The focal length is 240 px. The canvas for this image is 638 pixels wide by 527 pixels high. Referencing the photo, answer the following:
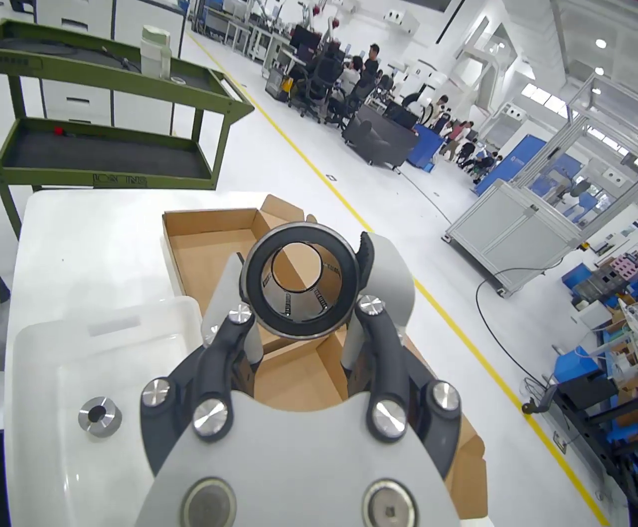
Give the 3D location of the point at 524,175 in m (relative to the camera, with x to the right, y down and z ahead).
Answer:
(2.169, -0.795, 2.306)

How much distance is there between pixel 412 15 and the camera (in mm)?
4896

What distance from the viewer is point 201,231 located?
55.8 cm

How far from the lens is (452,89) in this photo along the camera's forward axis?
197.18 inches

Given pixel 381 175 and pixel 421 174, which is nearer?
pixel 381 175

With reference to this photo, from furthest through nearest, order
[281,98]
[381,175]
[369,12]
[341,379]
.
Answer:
[369,12], [281,98], [381,175], [341,379]

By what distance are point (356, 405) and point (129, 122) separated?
2.094 metres

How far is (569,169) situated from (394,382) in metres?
3.439

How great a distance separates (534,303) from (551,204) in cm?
117.7

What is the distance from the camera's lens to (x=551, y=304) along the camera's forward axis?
289.5 cm

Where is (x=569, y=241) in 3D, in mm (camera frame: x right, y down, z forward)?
(2440, -110, 2087)

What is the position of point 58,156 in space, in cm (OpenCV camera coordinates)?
(-86.1, -32.9, 75.0)

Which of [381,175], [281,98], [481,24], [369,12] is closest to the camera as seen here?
[381,175]

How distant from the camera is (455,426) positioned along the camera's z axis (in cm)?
6.2

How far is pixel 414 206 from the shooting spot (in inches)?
130.24

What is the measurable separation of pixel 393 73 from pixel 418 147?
4.847 ft

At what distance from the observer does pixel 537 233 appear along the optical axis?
2266mm

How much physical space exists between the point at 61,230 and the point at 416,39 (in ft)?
23.726

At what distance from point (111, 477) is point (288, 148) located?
2.848 metres

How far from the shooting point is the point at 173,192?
61.9 centimetres

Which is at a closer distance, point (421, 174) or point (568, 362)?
point (568, 362)

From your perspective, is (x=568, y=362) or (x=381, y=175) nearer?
(x=568, y=362)

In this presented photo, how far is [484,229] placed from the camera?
8.578 ft
